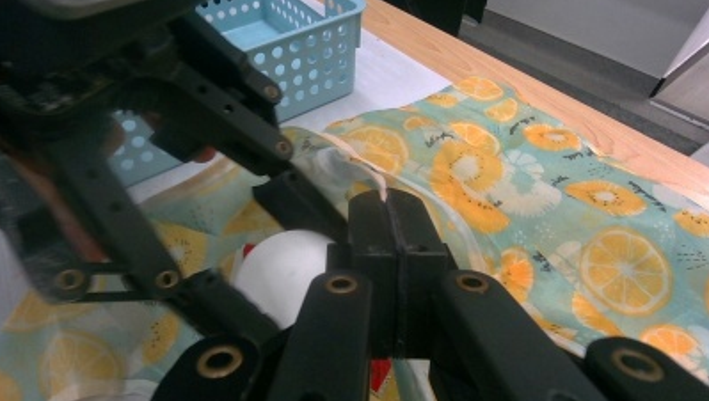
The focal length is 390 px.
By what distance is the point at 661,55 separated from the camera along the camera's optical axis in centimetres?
130.9

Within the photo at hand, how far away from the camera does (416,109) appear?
1.042 ft

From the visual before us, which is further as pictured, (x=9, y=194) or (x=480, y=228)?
(x=480, y=228)

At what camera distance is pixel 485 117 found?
33.4cm

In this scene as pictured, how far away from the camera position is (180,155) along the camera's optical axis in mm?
162

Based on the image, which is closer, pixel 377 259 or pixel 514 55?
pixel 377 259

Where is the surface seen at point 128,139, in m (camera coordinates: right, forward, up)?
(-0.162, 0.273, 0.044)

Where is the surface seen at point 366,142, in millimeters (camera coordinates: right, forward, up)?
(9, 279, 42)

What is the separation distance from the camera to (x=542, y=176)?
0.278 m

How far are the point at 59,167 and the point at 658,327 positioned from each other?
0.280m

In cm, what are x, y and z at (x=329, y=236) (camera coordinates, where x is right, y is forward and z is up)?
(-0.9, 13.7, -1.3)

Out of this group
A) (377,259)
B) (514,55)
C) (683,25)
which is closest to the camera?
(377,259)

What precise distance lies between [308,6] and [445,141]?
223 millimetres

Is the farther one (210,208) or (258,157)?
(210,208)

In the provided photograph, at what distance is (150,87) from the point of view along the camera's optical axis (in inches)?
4.65

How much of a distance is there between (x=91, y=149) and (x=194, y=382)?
0.078 m

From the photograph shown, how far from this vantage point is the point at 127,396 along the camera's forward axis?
0.201 m

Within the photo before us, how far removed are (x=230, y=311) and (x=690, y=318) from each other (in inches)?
9.69

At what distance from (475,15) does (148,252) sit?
6.601ft

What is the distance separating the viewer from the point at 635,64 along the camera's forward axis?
1382mm

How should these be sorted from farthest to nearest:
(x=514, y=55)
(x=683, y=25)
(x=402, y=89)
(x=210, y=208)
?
(x=514, y=55)
(x=683, y=25)
(x=402, y=89)
(x=210, y=208)

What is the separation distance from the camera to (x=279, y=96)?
145 millimetres
